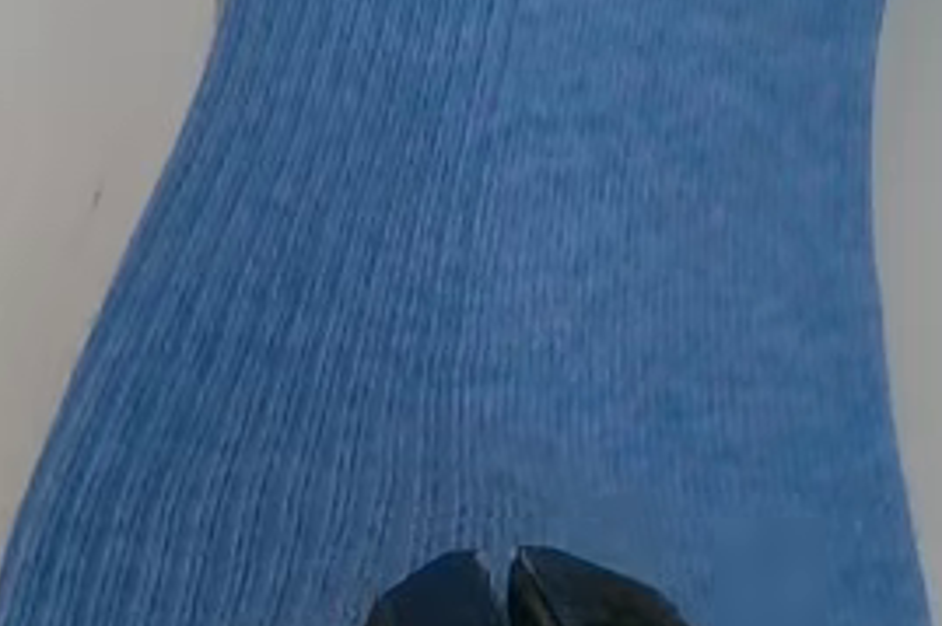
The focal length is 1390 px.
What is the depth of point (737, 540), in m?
0.116
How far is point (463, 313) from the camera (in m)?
0.127
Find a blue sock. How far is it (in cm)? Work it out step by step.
Location: (499, 267)
Opposite edges: (51, 442), (891, 430)
Span in the image = √((891 − 51)² + (442 − 430)²) = 840 px
Physical span ≈ 7.4 cm
Distance = focal length × physical span ÷ span in the image = 1390 × 7.4 ÷ 840 = 12.2 cm
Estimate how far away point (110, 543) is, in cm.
11.0
